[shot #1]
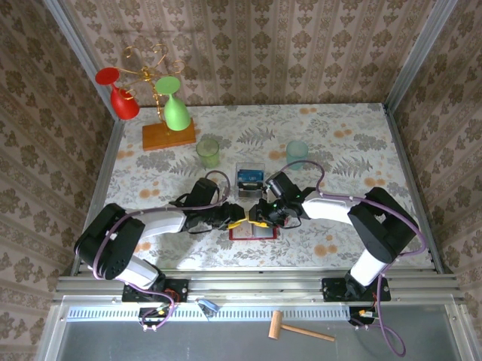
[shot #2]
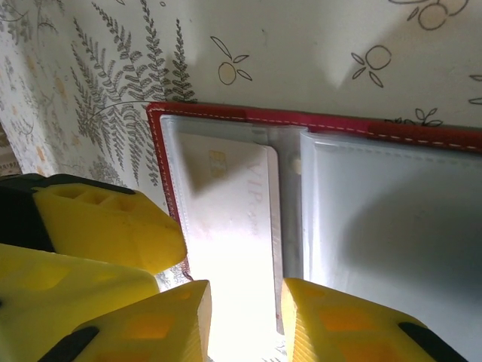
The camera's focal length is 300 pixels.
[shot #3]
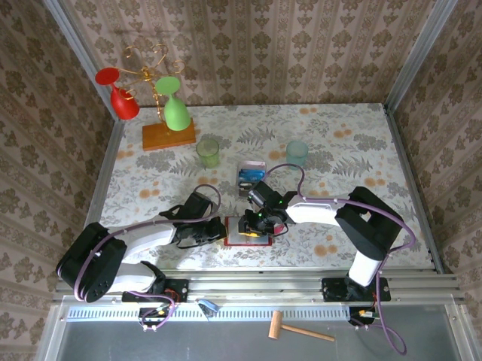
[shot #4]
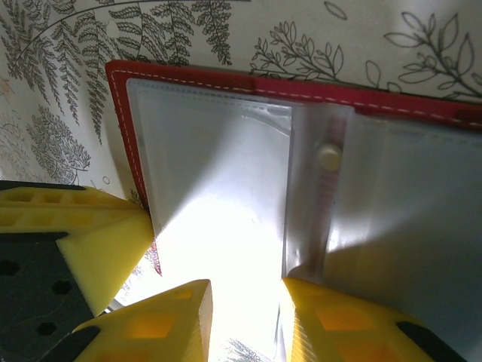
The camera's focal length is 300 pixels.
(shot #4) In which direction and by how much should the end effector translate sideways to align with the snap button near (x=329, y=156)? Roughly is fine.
Right 0.02 m
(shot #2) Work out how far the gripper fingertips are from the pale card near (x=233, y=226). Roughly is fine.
0.04 m
